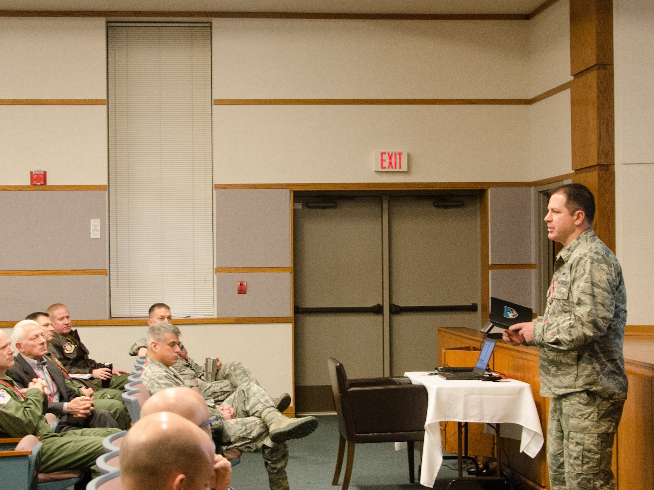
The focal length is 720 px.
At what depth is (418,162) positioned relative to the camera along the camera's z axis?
7.20 m

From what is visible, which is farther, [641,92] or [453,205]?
[453,205]

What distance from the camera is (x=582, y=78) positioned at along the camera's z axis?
6176 mm

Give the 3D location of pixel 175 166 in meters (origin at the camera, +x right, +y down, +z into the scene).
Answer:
(-1.52, -0.79, 7.14)

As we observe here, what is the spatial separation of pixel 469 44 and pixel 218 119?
265cm

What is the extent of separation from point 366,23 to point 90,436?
5.00 m

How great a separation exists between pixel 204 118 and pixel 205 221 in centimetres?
104

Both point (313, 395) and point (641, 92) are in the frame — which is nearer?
point (641, 92)

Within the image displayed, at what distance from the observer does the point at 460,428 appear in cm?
461

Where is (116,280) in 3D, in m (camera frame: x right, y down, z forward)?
(-2.09, 0.35, 7.04)

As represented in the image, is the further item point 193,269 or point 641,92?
point 193,269

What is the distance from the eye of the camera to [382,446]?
598 cm

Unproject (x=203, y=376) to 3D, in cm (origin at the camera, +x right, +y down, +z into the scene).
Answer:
(-98, 105, 567)

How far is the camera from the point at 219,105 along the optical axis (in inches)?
276

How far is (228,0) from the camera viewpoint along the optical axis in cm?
676

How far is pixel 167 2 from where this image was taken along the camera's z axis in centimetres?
680

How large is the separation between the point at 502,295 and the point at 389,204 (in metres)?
1.45

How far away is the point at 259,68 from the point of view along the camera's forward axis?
7.06m

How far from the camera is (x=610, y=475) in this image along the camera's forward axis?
120 inches

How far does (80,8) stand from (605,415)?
19.7 feet

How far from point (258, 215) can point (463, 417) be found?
3369mm
